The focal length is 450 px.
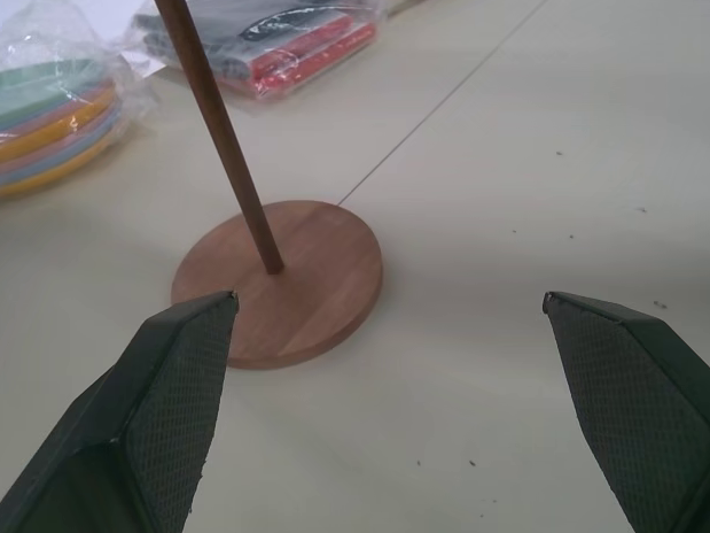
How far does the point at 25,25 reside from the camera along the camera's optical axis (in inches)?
19.31

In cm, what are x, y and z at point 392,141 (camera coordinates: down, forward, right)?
(-11.2, 40.8, 3.4)

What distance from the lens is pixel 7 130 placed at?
1.241ft

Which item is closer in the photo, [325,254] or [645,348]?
[645,348]

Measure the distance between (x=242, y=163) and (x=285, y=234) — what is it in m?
0.090

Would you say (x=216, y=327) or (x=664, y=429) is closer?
(x=664, y=429)

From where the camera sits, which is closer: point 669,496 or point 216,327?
point 669,496

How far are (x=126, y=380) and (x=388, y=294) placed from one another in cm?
23.3

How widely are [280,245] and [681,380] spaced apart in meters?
0.274

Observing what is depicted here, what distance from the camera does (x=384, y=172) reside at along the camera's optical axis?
14.85 inches

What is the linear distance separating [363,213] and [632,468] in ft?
0.944

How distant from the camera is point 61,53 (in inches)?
19.03

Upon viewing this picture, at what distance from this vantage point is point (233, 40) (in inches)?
18.94

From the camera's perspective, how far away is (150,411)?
6.1 cm

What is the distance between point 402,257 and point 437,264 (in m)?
0.025

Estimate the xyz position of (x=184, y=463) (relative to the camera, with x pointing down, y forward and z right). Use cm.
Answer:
(3.1, 7.0, -2.7)

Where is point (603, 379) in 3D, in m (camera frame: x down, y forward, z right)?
(0.020, 0.080, 0.044)

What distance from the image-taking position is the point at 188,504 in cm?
7.2

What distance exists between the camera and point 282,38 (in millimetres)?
497

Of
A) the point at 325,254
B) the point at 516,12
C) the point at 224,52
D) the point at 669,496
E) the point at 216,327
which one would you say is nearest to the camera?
the point at 669,496

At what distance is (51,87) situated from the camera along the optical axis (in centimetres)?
41.1

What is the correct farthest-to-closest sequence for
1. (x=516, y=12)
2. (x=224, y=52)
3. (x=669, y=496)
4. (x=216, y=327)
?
(x=516, y=12), (x=224, y=52), (x=216, y=327), (x=669, y=496)

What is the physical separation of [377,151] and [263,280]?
17.2 centimetres
